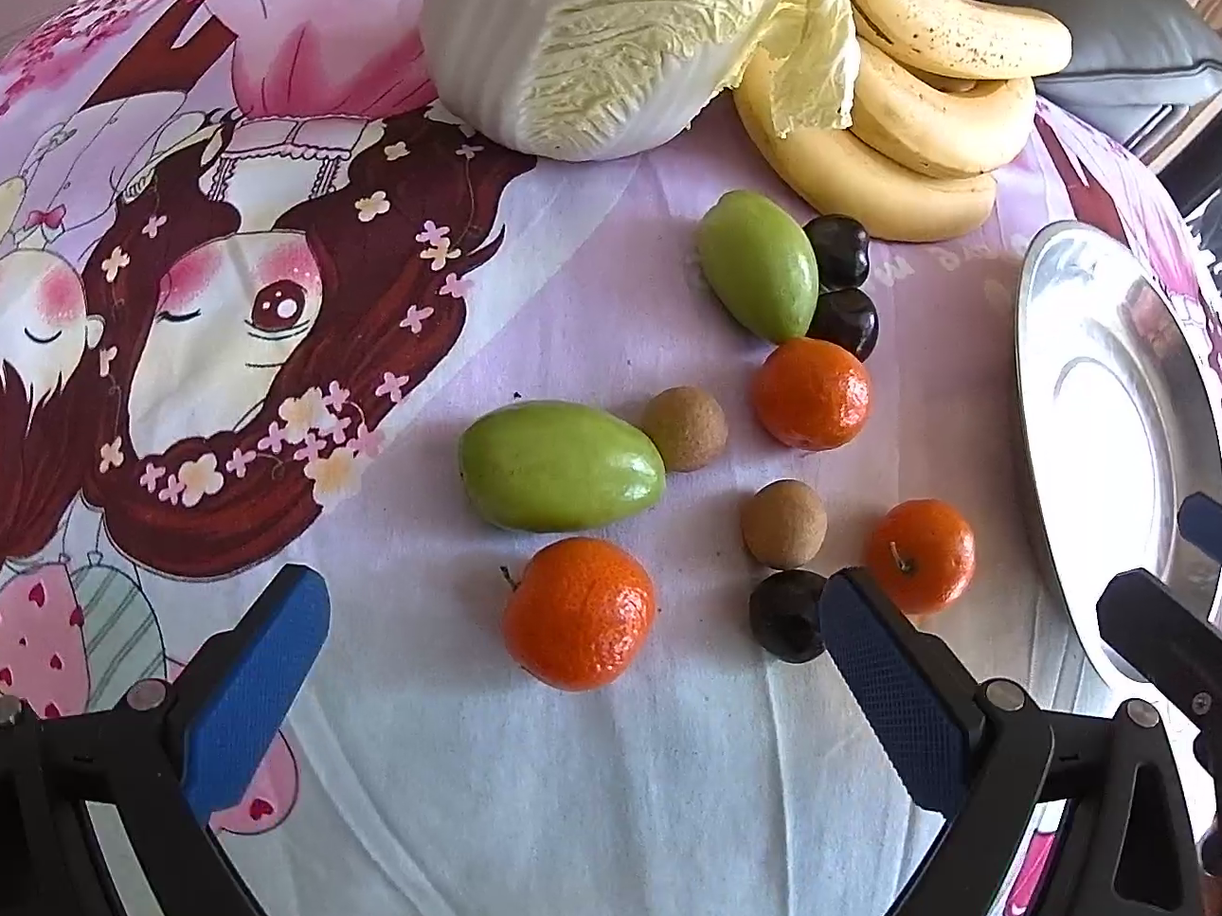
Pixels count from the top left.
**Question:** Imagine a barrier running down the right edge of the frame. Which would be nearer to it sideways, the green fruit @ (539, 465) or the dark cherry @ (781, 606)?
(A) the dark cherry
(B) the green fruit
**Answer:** A

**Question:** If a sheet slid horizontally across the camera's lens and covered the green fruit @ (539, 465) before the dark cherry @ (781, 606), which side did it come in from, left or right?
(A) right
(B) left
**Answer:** B

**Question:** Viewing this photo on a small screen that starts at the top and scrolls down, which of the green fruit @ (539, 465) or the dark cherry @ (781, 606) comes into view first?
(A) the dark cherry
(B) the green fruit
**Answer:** B

